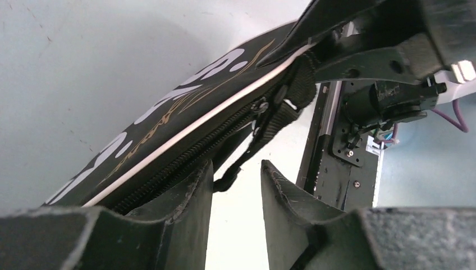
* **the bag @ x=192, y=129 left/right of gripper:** left
